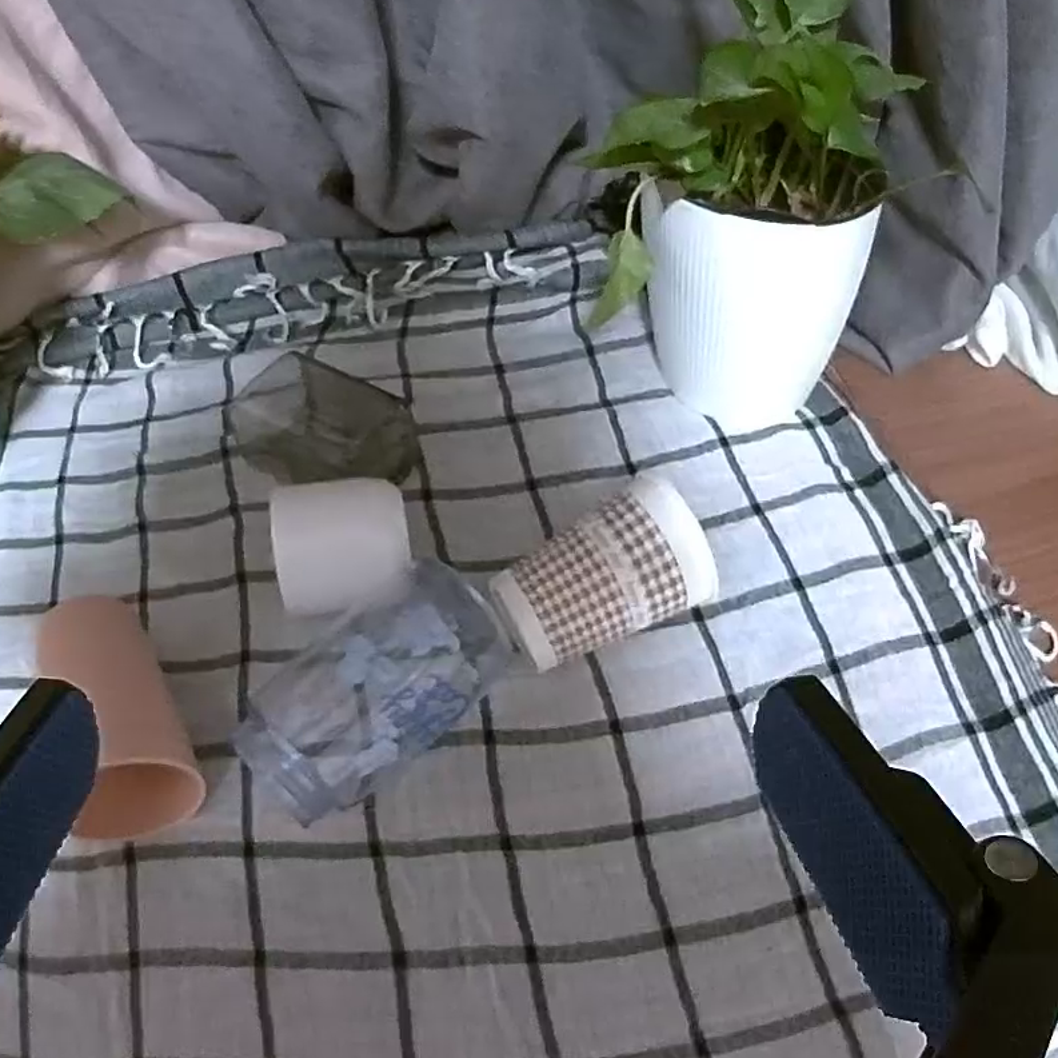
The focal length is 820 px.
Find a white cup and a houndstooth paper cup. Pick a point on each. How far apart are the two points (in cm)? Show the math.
White cup: at (342, 543), depth ≈ 40.5 cm
Houndstooth paper cup: at (630, 567), depth ≈ 37.0 cm
Gap in the image plane ≈ 13.7 cm
Depth gap = 40.5 - 37.0 = 3.5 cm
Straight-line distance = sqrt(gap in the image plane^2 + depth gap^2) = sqrt(13.7^2 + 3.5^2) = 14.1 cm
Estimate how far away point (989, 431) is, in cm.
47.4
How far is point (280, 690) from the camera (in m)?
0.348
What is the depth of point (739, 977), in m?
0.279
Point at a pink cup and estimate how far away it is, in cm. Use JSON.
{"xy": [148, 783], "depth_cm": 36.3}
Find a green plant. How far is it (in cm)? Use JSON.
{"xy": [801, 163], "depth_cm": 41.8}
